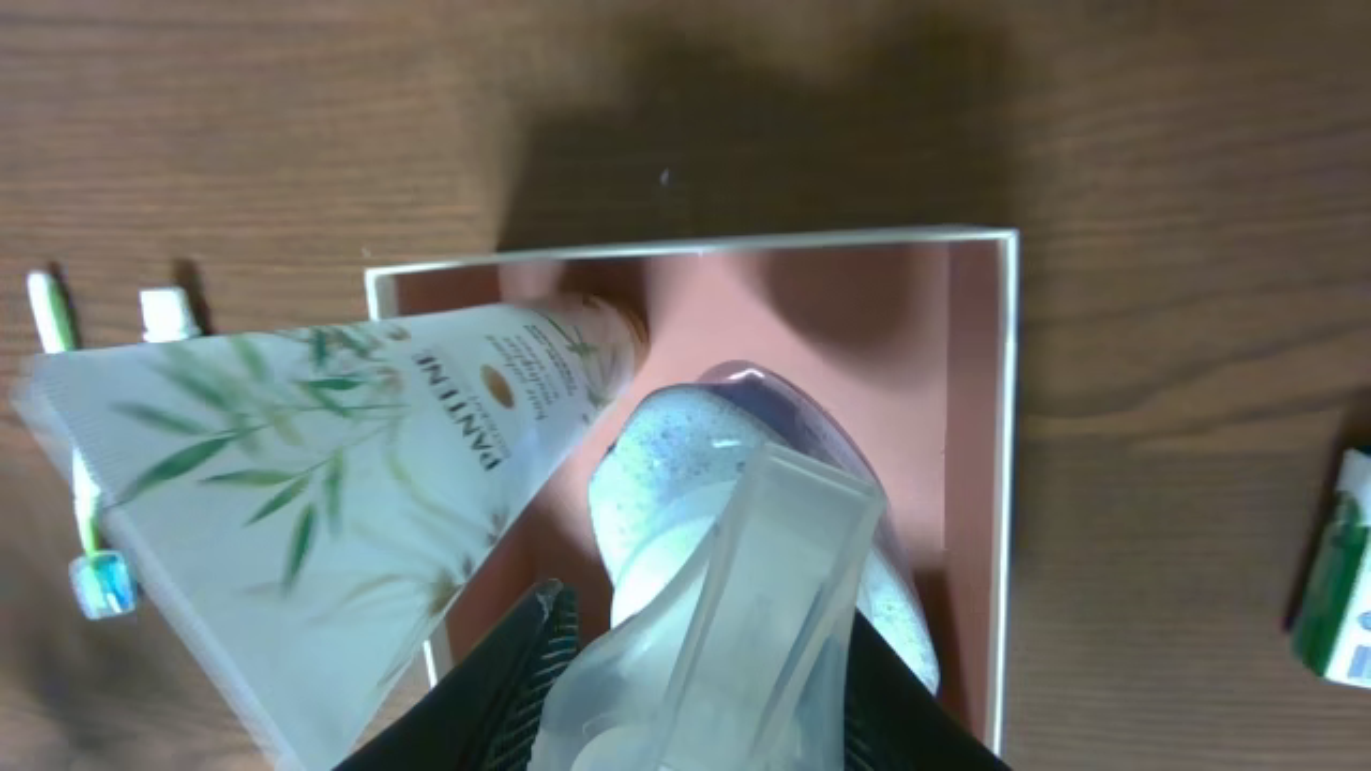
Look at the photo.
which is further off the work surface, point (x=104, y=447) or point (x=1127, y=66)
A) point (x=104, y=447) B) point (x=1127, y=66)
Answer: A
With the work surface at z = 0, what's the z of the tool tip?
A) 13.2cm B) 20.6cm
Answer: B
